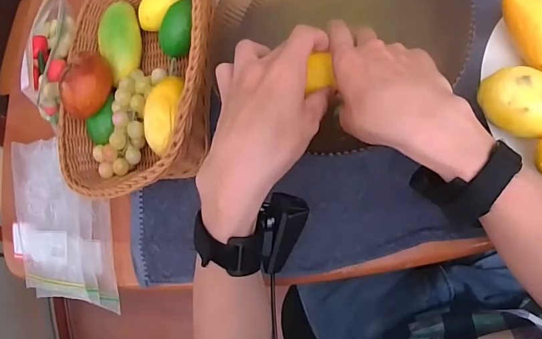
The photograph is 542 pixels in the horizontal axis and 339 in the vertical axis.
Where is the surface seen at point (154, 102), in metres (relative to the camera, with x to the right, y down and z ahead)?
(-0.128, -0.065, 0.429)

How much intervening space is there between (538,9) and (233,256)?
0.336m

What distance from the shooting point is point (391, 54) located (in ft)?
1.001

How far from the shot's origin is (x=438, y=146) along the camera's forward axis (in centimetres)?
25.6

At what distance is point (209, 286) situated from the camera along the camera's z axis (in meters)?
0.334

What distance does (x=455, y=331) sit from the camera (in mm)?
404

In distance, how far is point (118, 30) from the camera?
19.38 inches

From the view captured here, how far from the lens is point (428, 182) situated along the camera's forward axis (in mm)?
299

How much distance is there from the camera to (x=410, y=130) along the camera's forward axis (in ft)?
0.866

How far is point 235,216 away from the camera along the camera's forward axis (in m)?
0.289

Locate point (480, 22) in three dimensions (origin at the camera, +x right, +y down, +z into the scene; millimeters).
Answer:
(228, -162, 392)

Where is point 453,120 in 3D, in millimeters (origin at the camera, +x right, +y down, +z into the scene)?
(122, -31, 256)

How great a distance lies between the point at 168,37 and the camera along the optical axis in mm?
460
